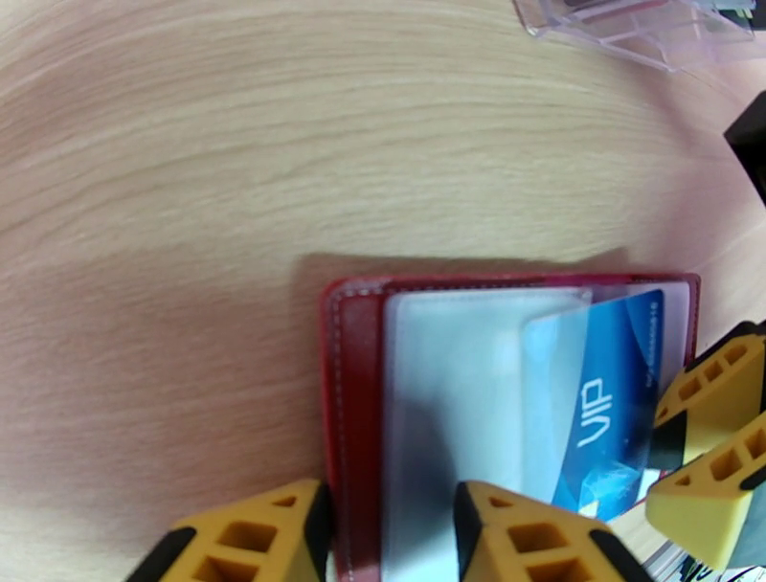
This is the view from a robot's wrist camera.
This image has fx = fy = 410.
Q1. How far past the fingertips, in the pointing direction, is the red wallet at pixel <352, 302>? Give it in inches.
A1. Something like 0.6 in.

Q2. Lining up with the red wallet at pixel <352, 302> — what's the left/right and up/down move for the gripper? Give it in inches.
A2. 0.3 in left and 1.8 in up.

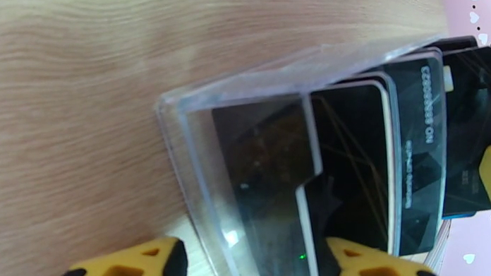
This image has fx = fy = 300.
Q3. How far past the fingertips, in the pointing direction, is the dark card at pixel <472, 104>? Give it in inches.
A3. Something like 1.1 in.

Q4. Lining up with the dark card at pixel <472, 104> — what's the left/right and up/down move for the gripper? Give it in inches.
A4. 3.7 in right and 1.6 in up.

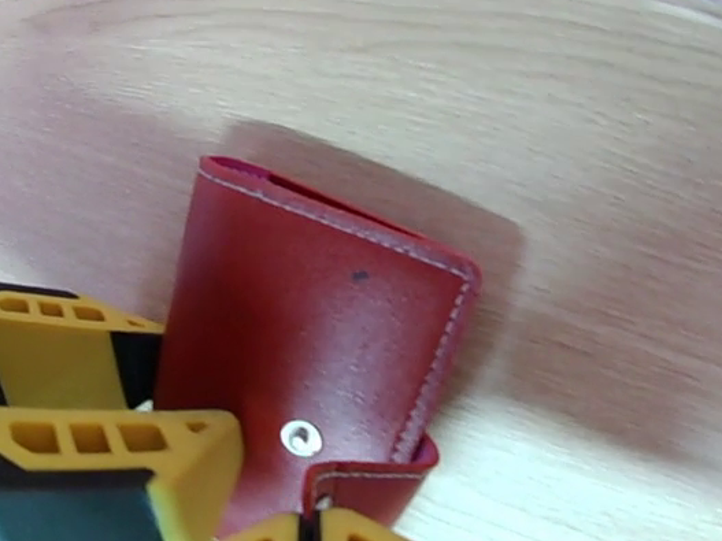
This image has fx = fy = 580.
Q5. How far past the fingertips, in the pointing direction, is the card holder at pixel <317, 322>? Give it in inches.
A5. Something like 1.8 in.

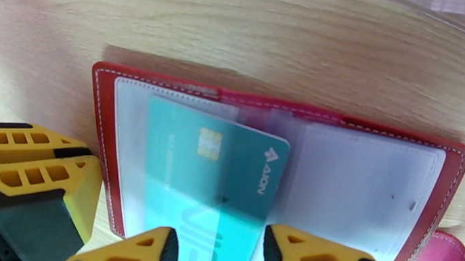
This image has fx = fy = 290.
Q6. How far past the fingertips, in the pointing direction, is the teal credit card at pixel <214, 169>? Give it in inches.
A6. Something like 0.8 in.

